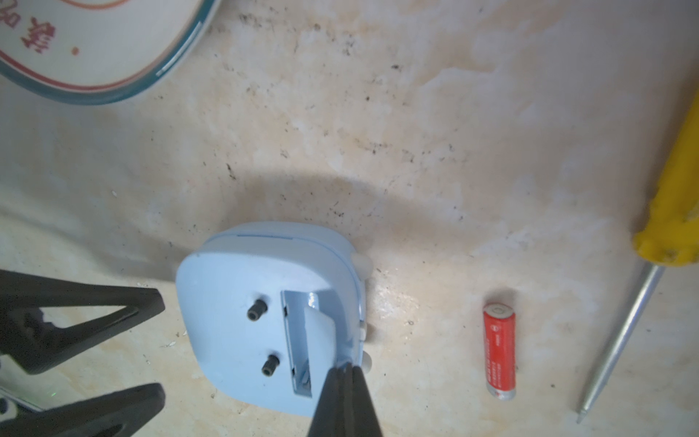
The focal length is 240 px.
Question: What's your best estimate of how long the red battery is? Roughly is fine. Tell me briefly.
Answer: Based on the photo, the length of the red battery is estimated at 5 cm.

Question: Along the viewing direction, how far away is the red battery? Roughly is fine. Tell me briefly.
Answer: Measured from the camera, the red battery is 12 cm away.

